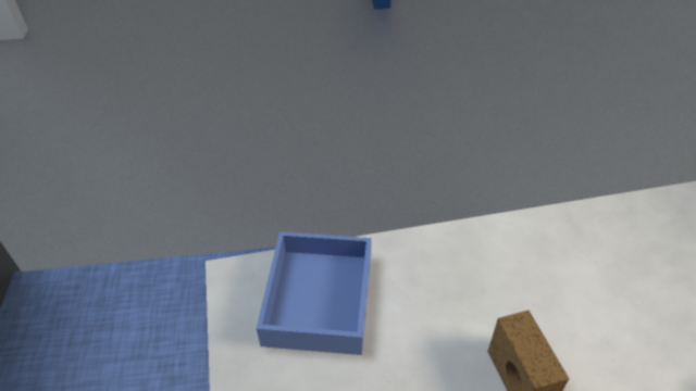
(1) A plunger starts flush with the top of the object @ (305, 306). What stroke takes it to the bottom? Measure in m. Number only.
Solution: 0.032
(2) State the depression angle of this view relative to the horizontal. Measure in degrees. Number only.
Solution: 46
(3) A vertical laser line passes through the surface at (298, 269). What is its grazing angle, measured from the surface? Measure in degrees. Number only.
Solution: 90
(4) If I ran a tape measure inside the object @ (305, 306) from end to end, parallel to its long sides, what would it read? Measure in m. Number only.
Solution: 0.121
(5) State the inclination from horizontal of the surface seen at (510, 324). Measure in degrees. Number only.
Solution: 0
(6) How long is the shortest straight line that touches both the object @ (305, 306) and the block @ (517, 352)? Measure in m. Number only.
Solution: 0.132
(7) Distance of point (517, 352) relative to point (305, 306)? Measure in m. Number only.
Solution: 0.235
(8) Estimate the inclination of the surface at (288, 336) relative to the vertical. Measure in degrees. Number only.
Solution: 2
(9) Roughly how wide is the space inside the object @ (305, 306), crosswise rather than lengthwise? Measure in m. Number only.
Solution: 0.099
